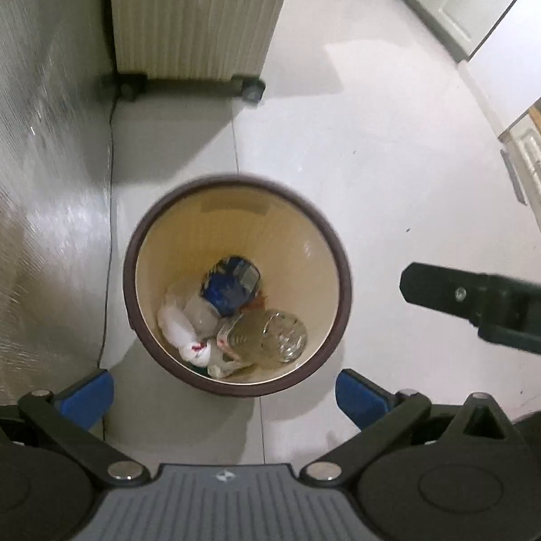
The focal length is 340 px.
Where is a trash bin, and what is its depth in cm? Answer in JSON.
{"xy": [211, 218], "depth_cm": 43.7}
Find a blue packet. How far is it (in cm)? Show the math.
Position in the image: (231, 283)
Endpoints: (214, 266), (248, 302)
Size in pixels = √((248 − 214)² + (302 − 266)²) = 50 px
Physical size ≈ 7.8 cm
Distance from the camera = focal length × physical size ÷ size in pixels = 340 × 7.8 ÷ 50 = 53.0 cm
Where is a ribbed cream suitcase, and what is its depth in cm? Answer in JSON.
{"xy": [181, 21], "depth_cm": 51.1}
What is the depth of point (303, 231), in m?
0.410
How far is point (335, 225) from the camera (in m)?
0.689
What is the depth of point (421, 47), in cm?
105.2
